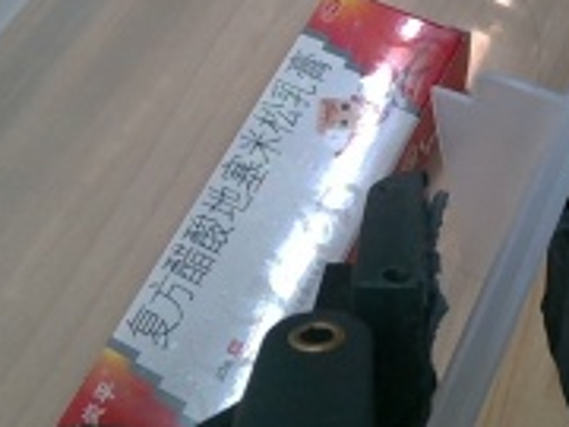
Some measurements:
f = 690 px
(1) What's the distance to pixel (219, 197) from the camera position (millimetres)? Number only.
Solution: 168
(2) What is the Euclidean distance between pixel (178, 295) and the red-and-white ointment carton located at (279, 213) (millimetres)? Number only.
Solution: 29
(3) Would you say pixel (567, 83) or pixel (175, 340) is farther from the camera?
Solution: pixel (567, 83)
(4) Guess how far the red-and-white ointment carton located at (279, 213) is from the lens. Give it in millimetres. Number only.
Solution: 164
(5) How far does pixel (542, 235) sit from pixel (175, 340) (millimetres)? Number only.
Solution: 98
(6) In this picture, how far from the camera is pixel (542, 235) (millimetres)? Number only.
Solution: 83
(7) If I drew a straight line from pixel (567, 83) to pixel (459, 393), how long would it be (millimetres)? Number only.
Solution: 136
